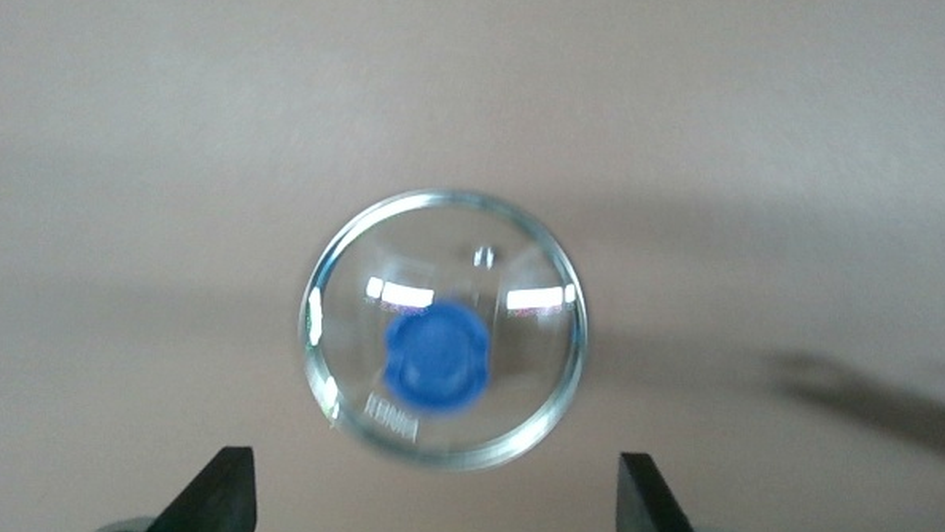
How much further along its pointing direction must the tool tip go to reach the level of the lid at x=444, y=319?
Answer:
Something like 6.3 inches.
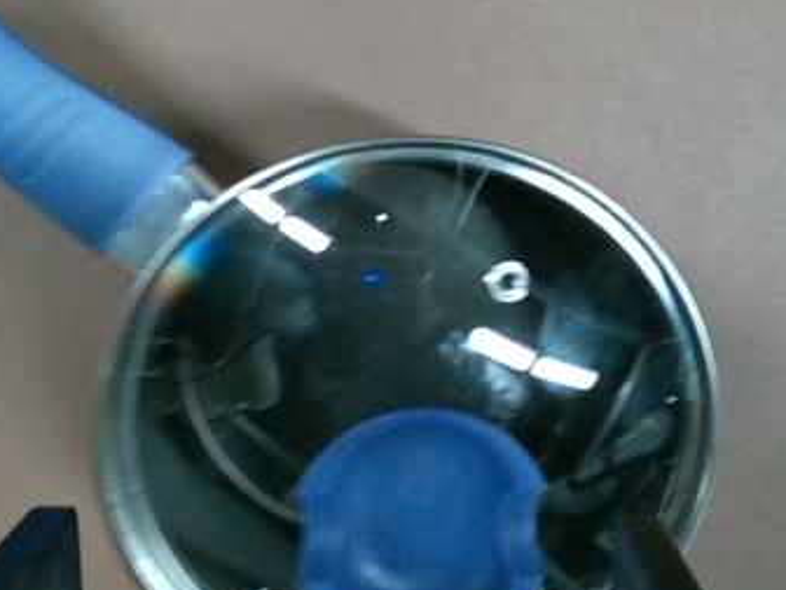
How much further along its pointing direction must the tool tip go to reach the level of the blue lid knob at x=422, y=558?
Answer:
Something like 1.5 inches.
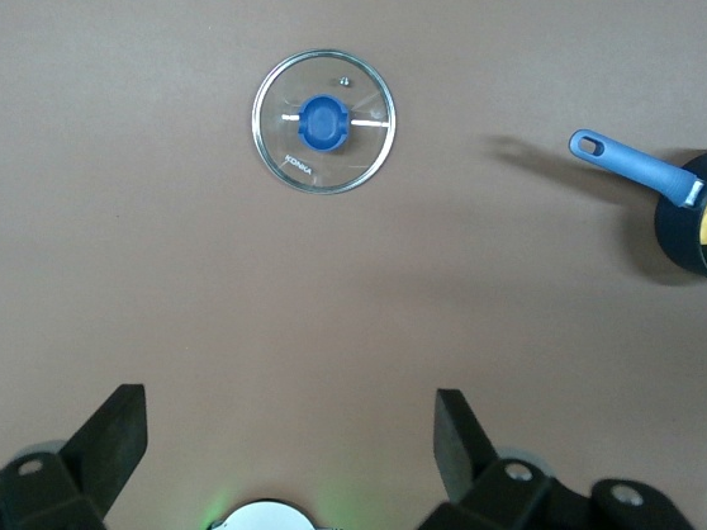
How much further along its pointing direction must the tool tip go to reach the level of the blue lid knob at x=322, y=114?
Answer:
Something like 15.4 inches.
